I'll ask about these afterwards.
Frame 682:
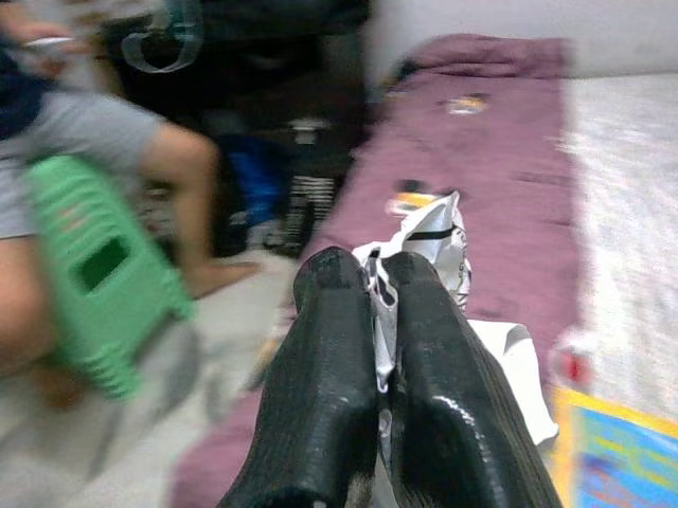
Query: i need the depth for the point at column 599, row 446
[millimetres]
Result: 402 mm
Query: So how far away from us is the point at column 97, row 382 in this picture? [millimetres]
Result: 1001 mm
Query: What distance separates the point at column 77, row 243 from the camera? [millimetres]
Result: 939 mm
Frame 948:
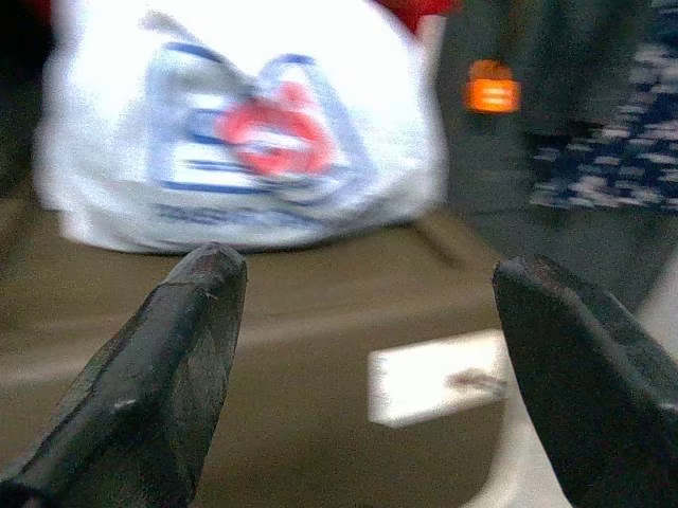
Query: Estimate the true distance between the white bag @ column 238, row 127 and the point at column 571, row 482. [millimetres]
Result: 288 mm
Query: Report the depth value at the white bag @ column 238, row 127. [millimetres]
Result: 306 mm
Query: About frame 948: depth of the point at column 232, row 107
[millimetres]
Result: 304 mm
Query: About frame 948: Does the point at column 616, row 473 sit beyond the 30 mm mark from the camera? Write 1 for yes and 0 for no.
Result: 1
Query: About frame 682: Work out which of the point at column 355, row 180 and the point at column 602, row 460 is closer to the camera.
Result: The point at column 602, row 460
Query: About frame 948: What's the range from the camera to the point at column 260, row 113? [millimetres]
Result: 308 mm
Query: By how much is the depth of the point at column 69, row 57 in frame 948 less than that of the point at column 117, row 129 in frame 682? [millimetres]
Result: 647 mm
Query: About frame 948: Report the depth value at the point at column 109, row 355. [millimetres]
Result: 62 mm
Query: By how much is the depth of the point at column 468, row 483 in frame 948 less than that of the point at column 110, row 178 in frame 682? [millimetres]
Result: 690 mm
